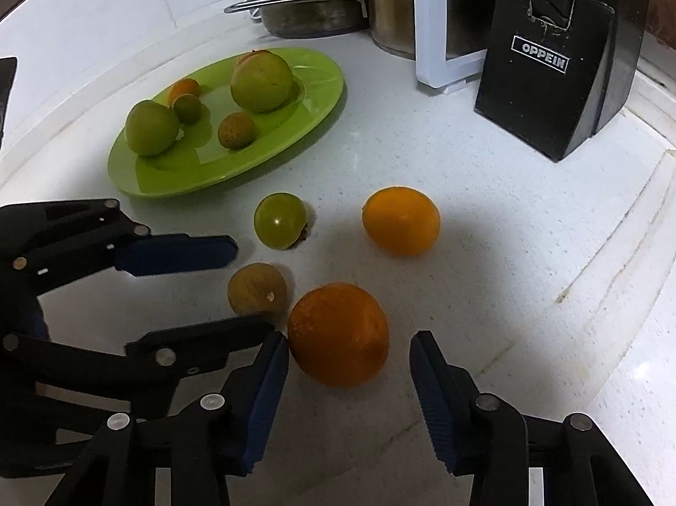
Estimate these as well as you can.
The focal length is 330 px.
To line the small orange at (x=336, y=327) up horizontally with the black knife block at (x=554, y=102) in the image, which way should it not slide, right or left?
Left.
If paper is unrolled rightward across the image from beyond both, which of the small orange at (x=336, y=327) or the black knife block at (x=554, y=102) vanishes under it first?
The small orange.
Is the pixel column number of the green plate at (x=196, y=162) lower than that of the image's centre column?
Yes.
Turn the image upside down: which of the small orange at (x=336, y=327) or the black knife block at (x=554, y=102) would now appear lower?
The black knife block.
When painting this scene from back to front, would the black knife block at (x=554, y=102) be painted before the small orange at (x=336, y=327)?
Yes.
